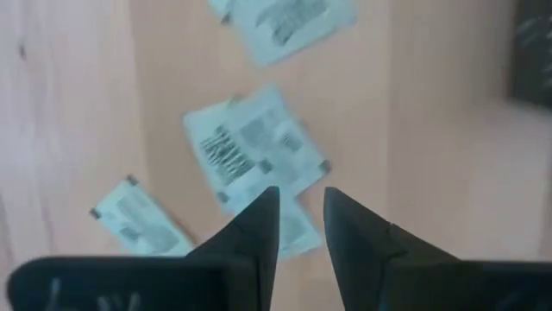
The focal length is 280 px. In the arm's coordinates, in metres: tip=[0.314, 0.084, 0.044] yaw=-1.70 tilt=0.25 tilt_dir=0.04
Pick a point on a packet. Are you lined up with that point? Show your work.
Packet: pixel (257, 153)
Spot straight below the gripper: (297, 176)
Offset right in the image ≈ -0.024 m
Offset up in the image ≈ 0.014 m
Image right, in the arm's axes = (cos(yaw), sin(yaw)) = (cos(-1.70), sin(-1.70)) = (-0.129, -0.992)
Image up, in the arm's axes = (-sin(yaw), cos(yaw)) = (0.992, -0.129)
Move = offset right × image right + offset up × image up = -0.024 × (-0.129, -0.992) + 0.014 × (0.992, -0.129) = (0.017, 0.022) m
New position = tip + move = (0.314, 0.084) + (0.017, 0.022) = (0.331, 0.106) m
Distance to move = √(0.017² + 0.022²) = 0.028 m
Lined up (within 0.02 m)? 0.028 ≥ 0.02, so no
